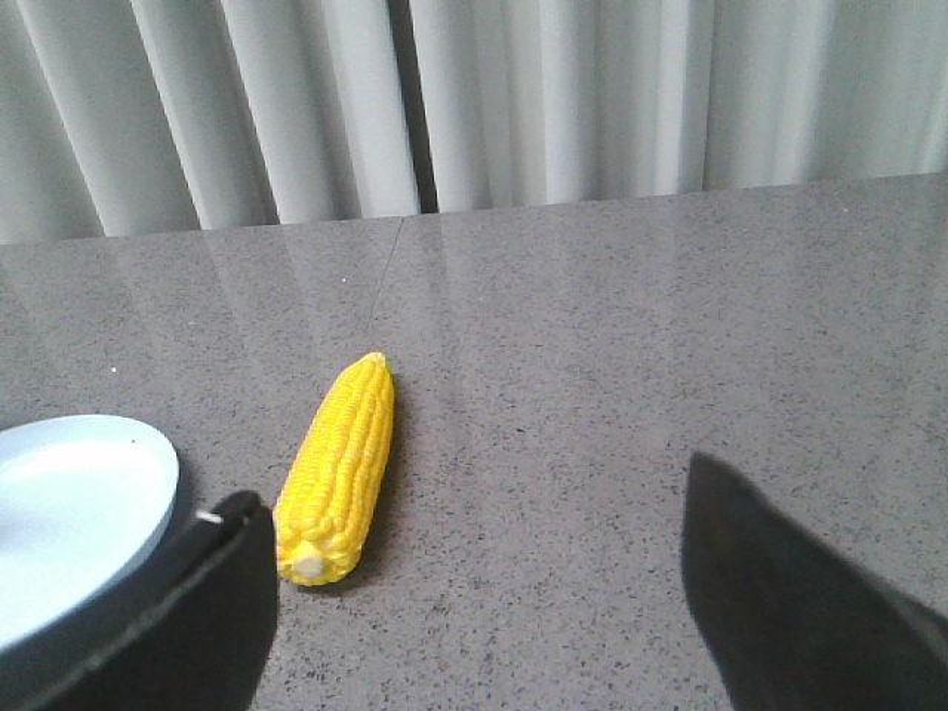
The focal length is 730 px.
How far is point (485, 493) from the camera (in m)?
0.412
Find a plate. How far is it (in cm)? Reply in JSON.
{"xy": [86, 480], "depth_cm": 45.0}
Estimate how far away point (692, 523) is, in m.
0.114
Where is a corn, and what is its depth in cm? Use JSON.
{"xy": [323, 510], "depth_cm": 35.0}
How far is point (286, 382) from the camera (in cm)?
52.7
